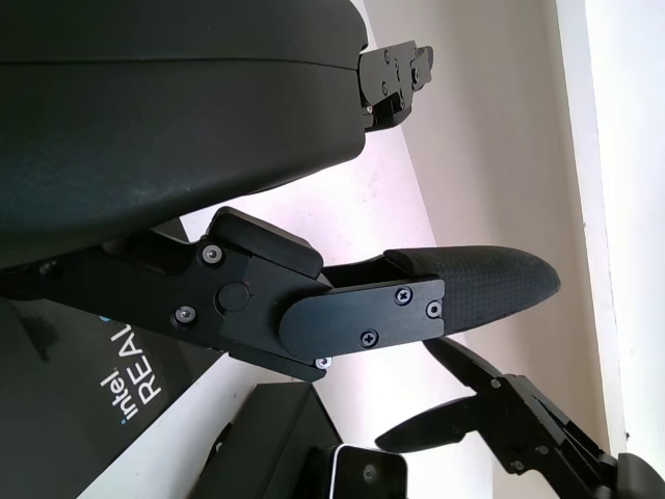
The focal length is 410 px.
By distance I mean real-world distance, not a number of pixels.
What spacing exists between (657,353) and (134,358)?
543 millimetres

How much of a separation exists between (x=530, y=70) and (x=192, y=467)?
1.247 feet

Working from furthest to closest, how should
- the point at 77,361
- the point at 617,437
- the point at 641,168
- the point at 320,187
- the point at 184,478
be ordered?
the point at 617,437
the point at 641,168
the point at 320,187
the point at 184,478
the point at 77,361

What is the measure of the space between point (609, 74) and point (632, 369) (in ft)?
1.114

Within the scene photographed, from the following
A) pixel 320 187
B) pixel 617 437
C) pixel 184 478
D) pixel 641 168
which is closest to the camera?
pixel 184 478

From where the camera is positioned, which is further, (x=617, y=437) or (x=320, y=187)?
(x=617, y=437)

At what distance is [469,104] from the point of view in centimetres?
38.9

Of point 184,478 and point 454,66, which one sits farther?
point 454,66

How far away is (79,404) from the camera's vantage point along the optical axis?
8.6 cm

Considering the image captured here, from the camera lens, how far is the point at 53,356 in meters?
0.083

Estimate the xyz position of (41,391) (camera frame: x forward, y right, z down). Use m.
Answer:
(0.081, -0.058, 0.029)

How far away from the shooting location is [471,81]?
1.237 feet

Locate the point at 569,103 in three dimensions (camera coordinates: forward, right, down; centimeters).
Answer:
(33.6, 19.8, -11.9)

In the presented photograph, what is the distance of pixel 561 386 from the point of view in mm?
523

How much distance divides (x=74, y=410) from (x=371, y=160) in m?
0.254

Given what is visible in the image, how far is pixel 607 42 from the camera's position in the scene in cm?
31.8

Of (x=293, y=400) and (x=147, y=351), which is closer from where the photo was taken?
(x=147, y=351)

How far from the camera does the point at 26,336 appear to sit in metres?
0.080

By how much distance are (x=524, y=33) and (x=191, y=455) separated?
0.381m

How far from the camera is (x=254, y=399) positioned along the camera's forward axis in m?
0.164

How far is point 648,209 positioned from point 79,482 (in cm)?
45.5

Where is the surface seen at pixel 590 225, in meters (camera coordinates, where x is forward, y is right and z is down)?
(0.382, 0.245, -0.020)

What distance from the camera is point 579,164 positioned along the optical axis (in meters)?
0.359
